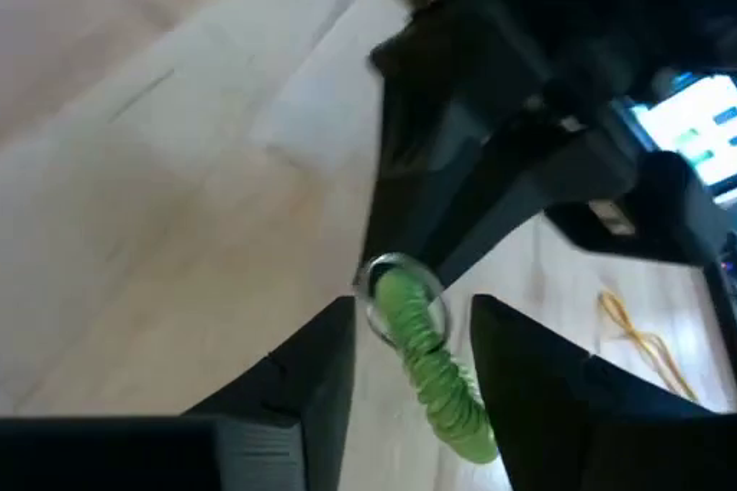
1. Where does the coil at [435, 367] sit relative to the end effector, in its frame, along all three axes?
1 mm to the right, 3 mm down, 13 mm back
